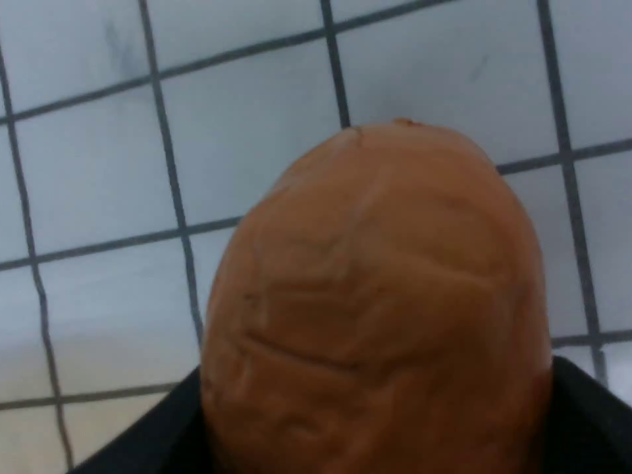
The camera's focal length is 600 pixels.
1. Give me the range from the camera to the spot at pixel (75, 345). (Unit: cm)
16.1 cm
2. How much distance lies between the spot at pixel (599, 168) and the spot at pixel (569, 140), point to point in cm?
0.8 cm
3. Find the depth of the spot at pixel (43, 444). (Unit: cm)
17.3 cm
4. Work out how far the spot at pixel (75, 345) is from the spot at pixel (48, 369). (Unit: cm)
1.1 cm
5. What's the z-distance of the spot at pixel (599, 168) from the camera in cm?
11.8 cm
